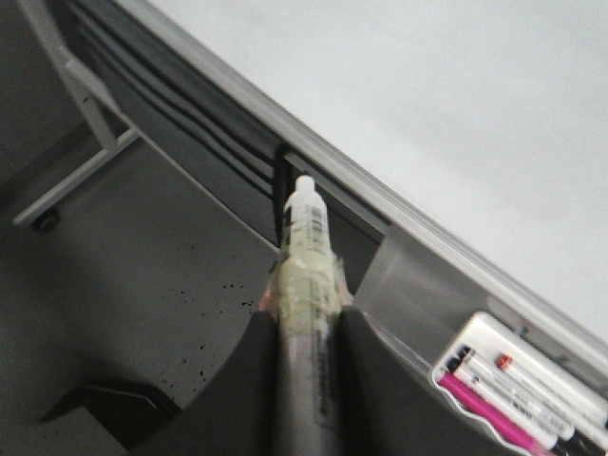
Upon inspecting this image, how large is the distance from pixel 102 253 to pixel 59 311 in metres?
0.162

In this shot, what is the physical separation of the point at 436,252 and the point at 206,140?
0.353m

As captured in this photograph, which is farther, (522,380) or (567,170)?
(522,380)

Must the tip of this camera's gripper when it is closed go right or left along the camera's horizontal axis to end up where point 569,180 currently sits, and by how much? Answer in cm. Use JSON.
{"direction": "right", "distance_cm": 14.6}

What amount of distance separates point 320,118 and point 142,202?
0.983 m

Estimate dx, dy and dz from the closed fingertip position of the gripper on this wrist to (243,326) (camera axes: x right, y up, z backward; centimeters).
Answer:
(-15.3, -22.4, -98.5)

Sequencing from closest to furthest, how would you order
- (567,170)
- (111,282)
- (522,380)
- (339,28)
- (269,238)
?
(567,170)
(339,28)
(522,380)
(269,238)
(111,282)

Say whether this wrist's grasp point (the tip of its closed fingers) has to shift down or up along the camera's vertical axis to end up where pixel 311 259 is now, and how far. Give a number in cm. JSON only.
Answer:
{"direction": "up", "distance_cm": 2.1}

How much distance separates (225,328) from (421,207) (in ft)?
2.840

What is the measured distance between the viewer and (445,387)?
1.369 ft

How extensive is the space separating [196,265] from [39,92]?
1.672 ft

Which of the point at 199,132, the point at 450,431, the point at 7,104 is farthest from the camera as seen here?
the point at 7,104

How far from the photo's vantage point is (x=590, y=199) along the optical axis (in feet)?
0.857

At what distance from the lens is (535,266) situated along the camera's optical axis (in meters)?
0.293

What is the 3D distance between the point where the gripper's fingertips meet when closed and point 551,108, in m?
0.212

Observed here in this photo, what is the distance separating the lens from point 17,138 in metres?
1.060

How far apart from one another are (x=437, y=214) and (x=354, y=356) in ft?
0.795

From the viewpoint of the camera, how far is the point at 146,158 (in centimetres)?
126.7

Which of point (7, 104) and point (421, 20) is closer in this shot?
point (421, 20)

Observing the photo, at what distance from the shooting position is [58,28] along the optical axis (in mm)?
783

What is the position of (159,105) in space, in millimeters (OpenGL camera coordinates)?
(-192, 145, -603)

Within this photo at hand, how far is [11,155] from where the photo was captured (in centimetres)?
108.5

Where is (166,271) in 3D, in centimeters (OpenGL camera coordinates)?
(-34.9, -13.1, -115.1)

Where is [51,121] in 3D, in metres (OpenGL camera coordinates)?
(-0.594, 0.225, -1.089)

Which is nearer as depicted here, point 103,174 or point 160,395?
point 160,395

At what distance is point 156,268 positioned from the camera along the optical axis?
45.35 inches

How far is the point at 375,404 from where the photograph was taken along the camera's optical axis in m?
0.074
